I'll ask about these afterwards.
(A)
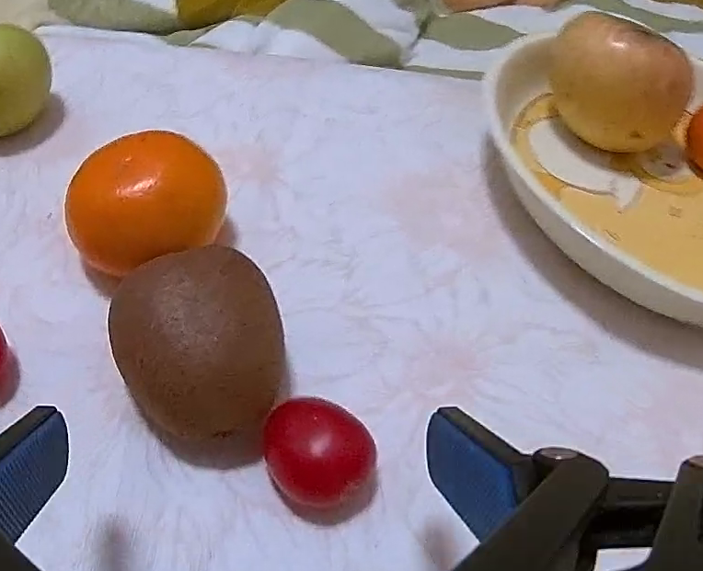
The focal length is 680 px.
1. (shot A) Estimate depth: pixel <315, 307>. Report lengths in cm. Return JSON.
{"answer_cm": 25}
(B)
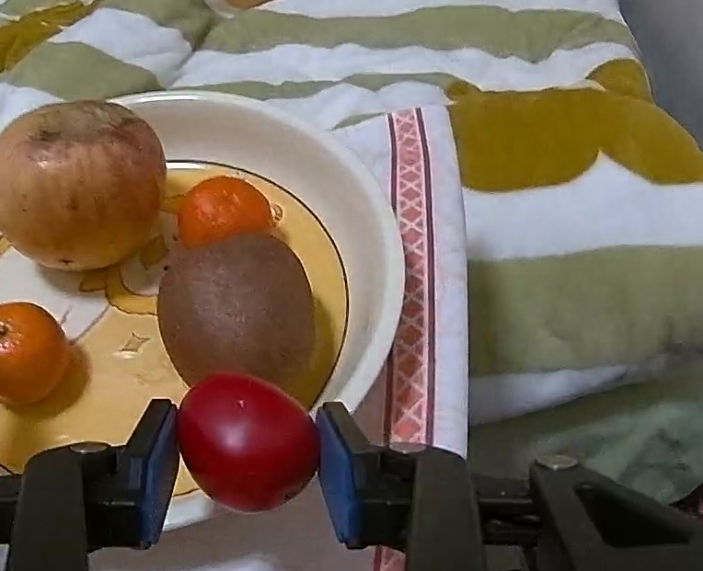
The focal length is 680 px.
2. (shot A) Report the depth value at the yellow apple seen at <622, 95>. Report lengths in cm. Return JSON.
{"answer_cm": 29}
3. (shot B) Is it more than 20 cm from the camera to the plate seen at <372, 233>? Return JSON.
{"answer": true}
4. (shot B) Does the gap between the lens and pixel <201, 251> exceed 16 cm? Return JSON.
{"answer": true}
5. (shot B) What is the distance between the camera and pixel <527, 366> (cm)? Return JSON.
{"answer_cm": 43}
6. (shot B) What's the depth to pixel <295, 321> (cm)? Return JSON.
{"answer_cm": 22}
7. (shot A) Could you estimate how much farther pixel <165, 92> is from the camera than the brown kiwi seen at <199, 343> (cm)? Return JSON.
{"answer_cm": 14}
